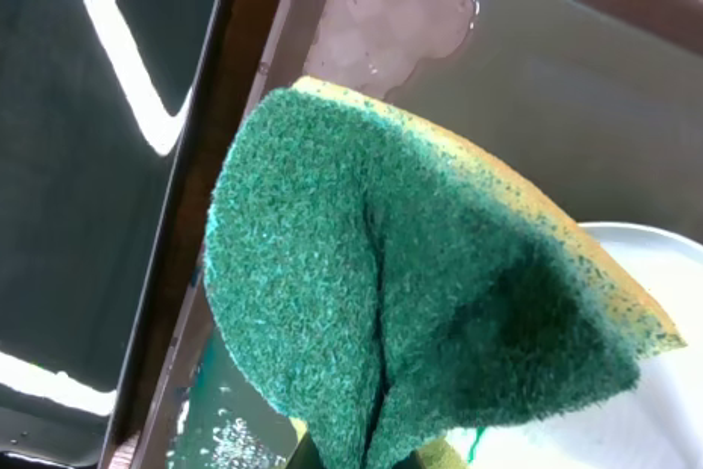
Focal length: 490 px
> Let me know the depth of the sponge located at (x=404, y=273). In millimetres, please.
About 78mm
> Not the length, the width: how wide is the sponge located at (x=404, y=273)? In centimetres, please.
About 6.4cm
